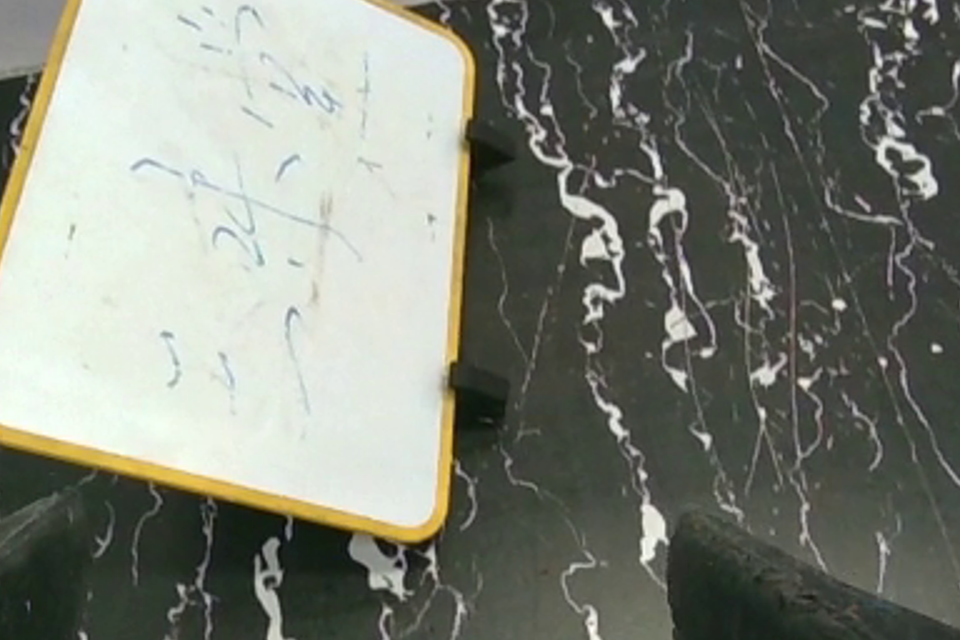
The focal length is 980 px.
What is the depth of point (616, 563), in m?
0.44
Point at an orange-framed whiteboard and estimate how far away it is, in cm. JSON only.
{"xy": [241, 221], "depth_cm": 43.9}
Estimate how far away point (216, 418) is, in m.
0.40
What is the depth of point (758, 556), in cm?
11.6
